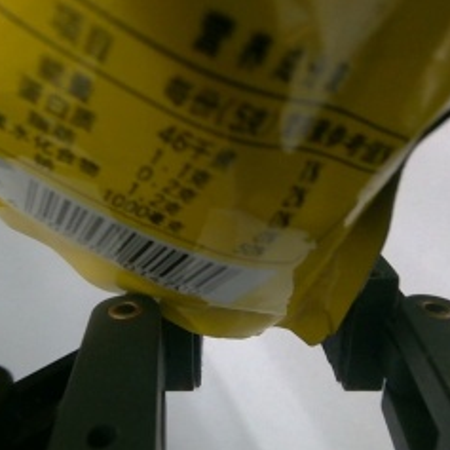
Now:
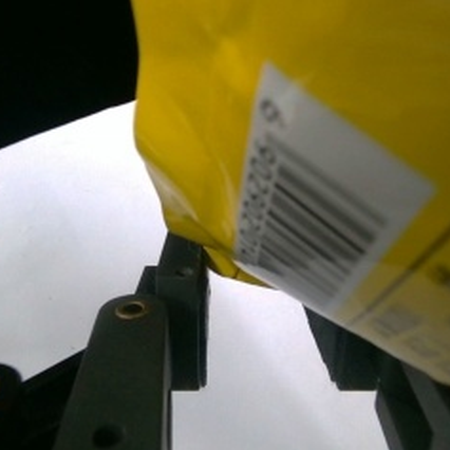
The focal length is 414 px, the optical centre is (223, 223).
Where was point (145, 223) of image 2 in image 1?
hidden
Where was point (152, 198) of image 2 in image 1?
hidden
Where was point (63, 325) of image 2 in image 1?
out of view
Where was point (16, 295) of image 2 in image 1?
out of view
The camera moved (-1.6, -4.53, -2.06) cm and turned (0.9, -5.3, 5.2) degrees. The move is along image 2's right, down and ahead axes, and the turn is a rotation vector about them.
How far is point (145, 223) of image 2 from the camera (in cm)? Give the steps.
Match in image 1: hidden, so can't triangulate
Estimated depth ≈ 29.3 cm
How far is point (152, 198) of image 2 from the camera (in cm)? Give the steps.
Match in image 1: hidden, so can't triangulate
Estimated depth ≈ 31.0 cm
